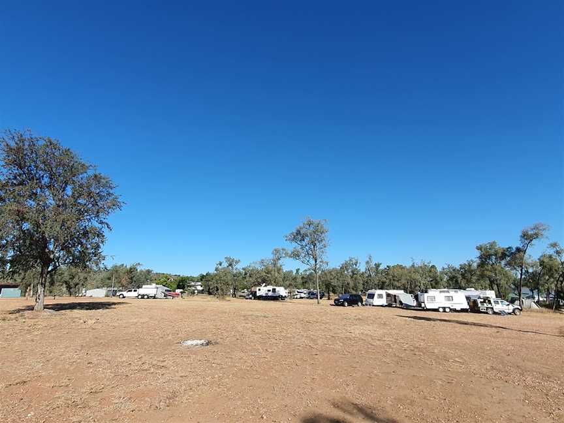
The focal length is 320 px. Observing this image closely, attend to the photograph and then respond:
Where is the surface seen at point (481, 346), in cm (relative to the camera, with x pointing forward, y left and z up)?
(1428, -896, -608)

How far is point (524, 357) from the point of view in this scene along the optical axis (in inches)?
483

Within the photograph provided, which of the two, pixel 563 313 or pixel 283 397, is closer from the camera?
pixel 283 397

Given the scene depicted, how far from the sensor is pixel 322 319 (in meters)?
25.2

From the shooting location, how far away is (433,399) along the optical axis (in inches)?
291

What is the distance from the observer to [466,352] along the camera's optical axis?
12953 mm

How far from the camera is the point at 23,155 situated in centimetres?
2500

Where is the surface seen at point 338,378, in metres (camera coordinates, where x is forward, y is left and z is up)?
(8.89, -1.58, -4.66)

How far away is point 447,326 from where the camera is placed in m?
21.9

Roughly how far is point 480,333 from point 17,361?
22347mm

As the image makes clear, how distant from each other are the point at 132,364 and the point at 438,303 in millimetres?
37472

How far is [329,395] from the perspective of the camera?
24.6ft

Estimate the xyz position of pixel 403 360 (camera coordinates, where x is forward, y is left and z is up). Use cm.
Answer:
(1122, -427, -526)

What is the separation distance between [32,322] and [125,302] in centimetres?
2955

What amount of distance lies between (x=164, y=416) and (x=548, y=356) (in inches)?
568

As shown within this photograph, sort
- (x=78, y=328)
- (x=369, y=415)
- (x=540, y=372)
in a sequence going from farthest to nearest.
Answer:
(x=78, y=328), (x=540, y=372), (x=369, y=415)

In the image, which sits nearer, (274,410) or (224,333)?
(274,410)

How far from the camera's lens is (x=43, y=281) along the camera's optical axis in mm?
26828

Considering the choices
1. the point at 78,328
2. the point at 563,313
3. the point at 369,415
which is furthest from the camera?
the point at 563,313

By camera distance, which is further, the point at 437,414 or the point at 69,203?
the point at 69,203

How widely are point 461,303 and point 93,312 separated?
1568 inches

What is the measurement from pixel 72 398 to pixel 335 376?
646cm

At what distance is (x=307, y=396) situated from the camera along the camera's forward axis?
24.3 ft
